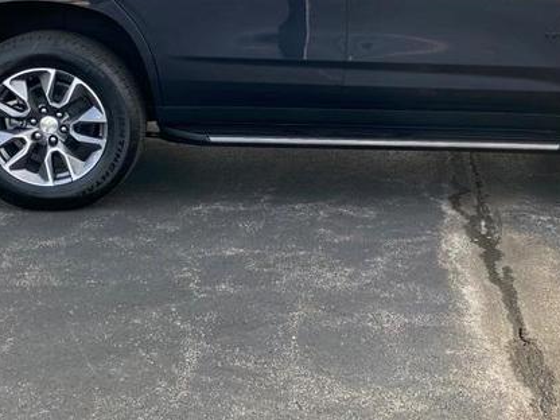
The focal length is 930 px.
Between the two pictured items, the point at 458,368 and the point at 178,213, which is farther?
the point at 178,213

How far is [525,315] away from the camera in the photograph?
11.4ft

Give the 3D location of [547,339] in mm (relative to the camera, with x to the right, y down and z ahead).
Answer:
(938, 452, 3291)

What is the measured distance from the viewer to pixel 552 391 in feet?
9.73

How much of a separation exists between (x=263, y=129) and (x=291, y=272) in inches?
37.4

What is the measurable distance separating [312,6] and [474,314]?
1618mm

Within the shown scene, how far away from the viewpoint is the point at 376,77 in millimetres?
4323

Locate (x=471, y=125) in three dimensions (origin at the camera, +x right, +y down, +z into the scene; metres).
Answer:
(0.92, -0.40, 4.43)

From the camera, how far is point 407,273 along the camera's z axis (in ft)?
12.6

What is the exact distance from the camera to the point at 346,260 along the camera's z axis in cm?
400

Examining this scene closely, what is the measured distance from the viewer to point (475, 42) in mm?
4229

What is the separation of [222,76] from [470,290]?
5.14ft

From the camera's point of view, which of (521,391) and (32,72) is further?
(32,72)

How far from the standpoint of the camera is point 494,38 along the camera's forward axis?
166 inches

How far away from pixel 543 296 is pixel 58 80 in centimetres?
244

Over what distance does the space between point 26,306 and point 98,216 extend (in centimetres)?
102

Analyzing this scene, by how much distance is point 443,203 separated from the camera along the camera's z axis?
470 centimetres

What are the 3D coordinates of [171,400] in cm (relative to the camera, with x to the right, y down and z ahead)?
(-33, 58, 295)

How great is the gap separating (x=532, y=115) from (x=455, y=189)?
0.70m

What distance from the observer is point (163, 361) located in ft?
10.4

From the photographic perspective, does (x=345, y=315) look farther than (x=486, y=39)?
No
